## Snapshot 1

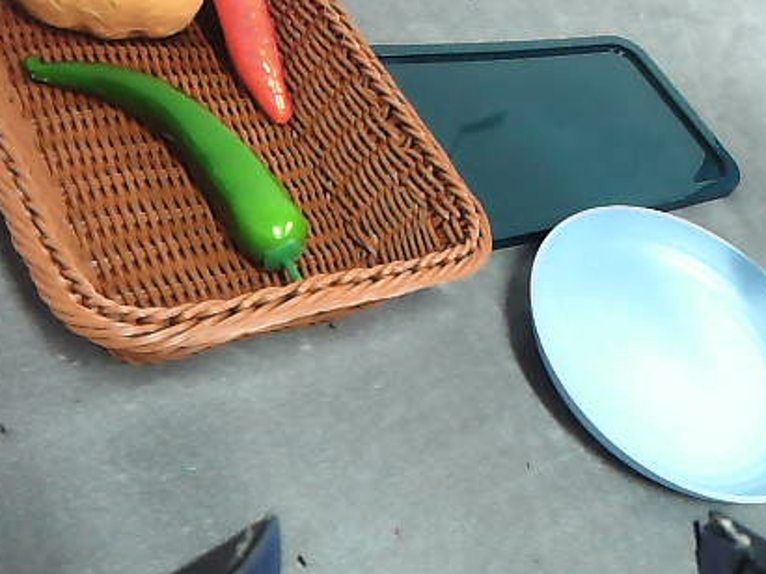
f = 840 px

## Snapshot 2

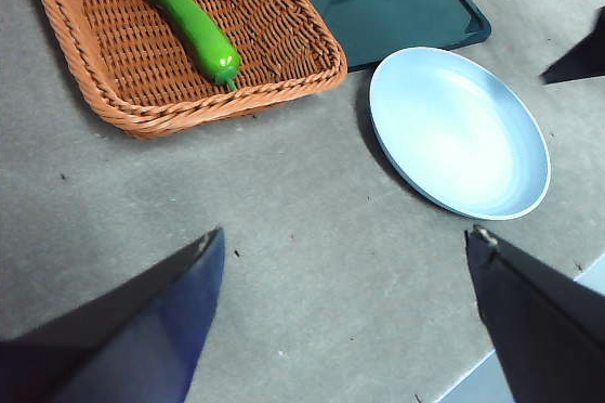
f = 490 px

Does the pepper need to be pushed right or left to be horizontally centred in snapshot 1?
right
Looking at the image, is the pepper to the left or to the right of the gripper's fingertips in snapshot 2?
left
